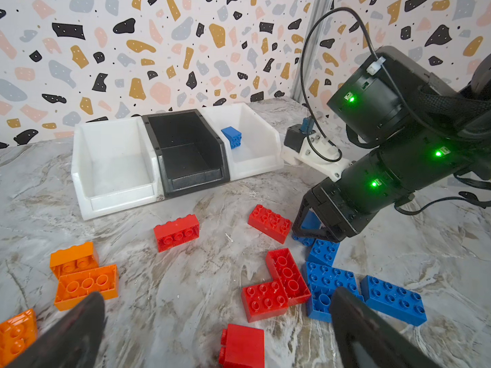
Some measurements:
Q1. If this photo were printed on thin paper and held up to a light, would the red lego near (242, 340) look to the left or right of the blue brick near (392, 300) when seen from the back?
A. right
B. left
A1. A. right

Q2. Taking the top-left corner as the origin, which would have the maximum y pixel coordinate, the red lego near (242, 340) or the blue lego near (326, 276)?
A. the blue lego
B. the red lego
A2. B. the red lego

Q3. If this image had been mistakenly mirrored left-to-right, on which side of the blue lego near (326, 276) would the red lego near (242, 340) appear, right or left?
A. right
B. left
A3. A. right

Q4. With 12 o'clock as straight ahead, which is closer to the direction of the blue lego near (326, 276) for a viewer at the camera looking where it looks: 9 o'clock or 3 o'clock?
A. 9 o'clock
B. 3 o'clock
A4. B. 3 o'clock

Q5. If this photo were turned upside down, which would then appear higher in it: the blue lego near (326, 276) or the red lego near (242, 340)?
A. the blue lego
B. the red lego
A5. B. the red lego

